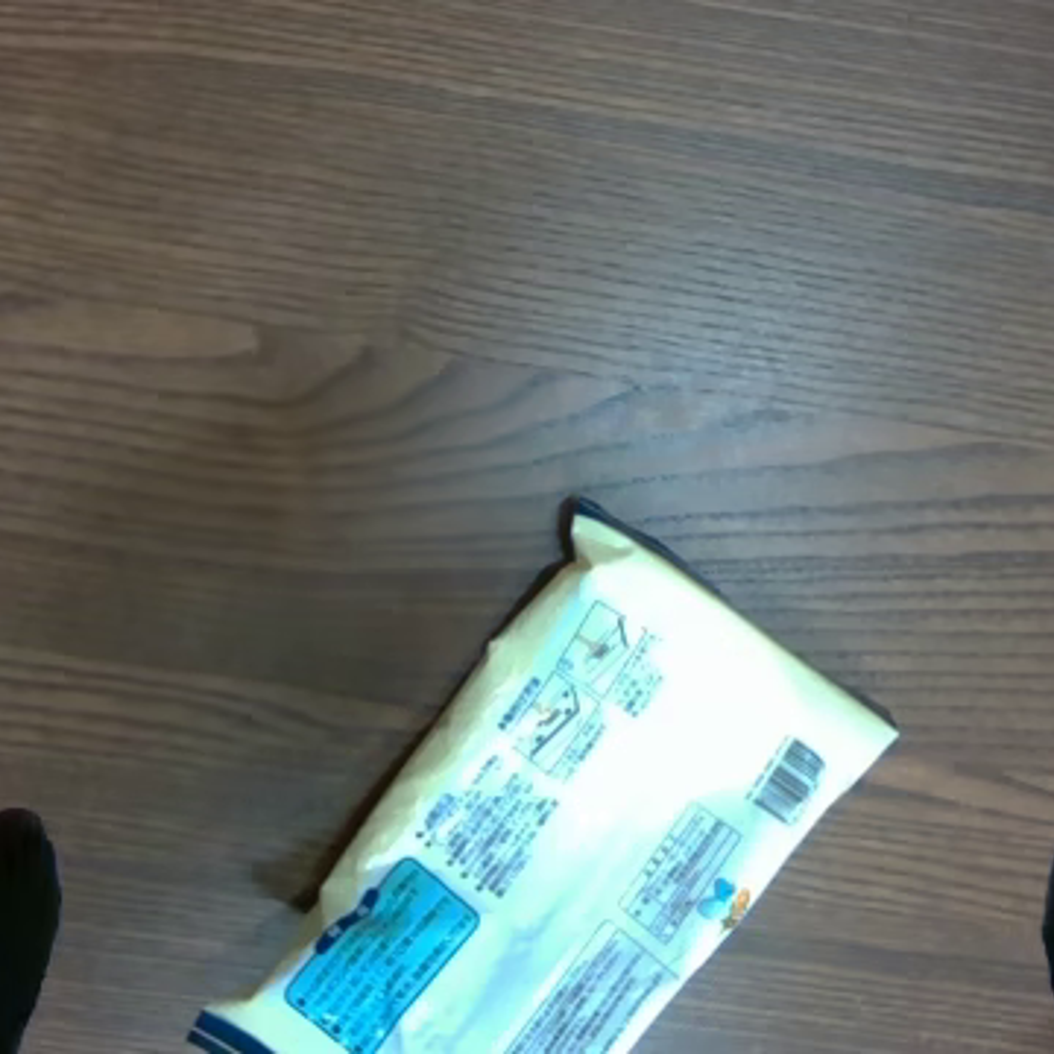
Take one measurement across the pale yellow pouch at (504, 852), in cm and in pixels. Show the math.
True size ≈ 11.2 cm
Edge pixels: (402, 777), (680, 982)
Apparent size = √((680 − 402)² + (982 − 777)²) = 345 px
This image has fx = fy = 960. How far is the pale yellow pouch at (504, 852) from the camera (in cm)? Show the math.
Depth = focal length × true size ÷ apparent size = 960 × 11.2 ÷ 345 = 31.2 cm
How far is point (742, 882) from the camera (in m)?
0.302
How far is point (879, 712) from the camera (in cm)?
35.0
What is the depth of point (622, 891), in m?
0.305
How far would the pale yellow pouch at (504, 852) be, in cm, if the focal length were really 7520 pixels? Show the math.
Depth = focal length × true size ÷ apparent size = 7520 × 11.2 ÷ 345 = 244.1 cm
